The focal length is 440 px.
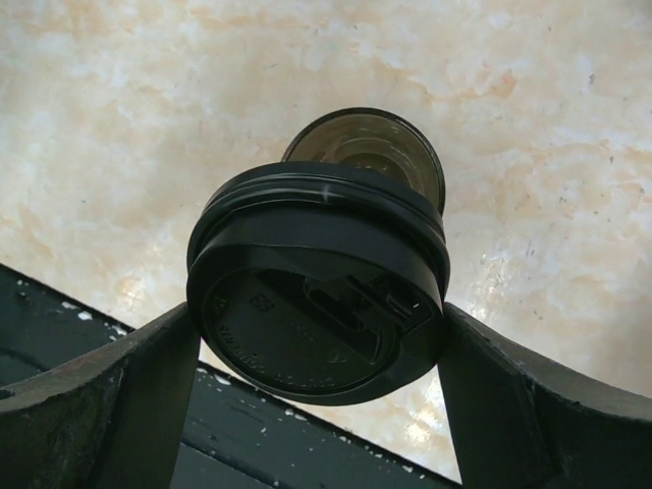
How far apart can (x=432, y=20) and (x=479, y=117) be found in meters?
0.075

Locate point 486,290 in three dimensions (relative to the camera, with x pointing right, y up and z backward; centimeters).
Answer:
(11.6, -3.4, -31.6)

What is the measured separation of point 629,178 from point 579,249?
5.7 cm

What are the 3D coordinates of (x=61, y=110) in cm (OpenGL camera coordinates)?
(-21.0, 10.6, -35.0)

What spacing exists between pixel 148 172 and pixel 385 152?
0.677ft

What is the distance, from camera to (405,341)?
0.124m

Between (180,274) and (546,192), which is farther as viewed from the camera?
(180,274)

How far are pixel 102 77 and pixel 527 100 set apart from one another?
31.7cm

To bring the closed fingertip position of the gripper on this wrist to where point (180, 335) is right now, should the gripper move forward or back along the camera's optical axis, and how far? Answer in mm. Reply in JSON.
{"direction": "back", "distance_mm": 26}

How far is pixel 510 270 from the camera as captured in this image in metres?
0.312

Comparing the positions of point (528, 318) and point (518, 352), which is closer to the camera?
point (518, 352)

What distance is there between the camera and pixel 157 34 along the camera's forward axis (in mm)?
334

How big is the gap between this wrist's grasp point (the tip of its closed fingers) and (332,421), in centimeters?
22.3

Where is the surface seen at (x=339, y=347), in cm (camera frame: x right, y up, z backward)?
(0.4, -3.0, -12.9)

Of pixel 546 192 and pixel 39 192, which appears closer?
pixel 546 192

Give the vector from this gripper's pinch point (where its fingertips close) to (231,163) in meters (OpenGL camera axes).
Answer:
(-0.068, 0.083, -0.185)

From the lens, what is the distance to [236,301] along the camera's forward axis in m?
0.125

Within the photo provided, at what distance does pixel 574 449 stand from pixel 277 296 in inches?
3.06

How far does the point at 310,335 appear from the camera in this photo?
128 mm

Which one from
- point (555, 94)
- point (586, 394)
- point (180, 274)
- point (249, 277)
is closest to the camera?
point (586, 394)

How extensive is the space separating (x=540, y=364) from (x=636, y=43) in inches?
11.90

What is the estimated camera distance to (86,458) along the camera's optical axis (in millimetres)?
75

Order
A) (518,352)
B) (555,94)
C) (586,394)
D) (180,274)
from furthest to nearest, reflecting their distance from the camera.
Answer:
(180,274), (555,94), (518,352), (586,394)

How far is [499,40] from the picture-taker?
0.990 feet

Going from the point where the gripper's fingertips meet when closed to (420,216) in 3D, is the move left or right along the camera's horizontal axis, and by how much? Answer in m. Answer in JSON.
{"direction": "right", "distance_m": 0.029}

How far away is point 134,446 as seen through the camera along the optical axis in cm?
9.4

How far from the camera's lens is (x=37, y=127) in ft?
1.161
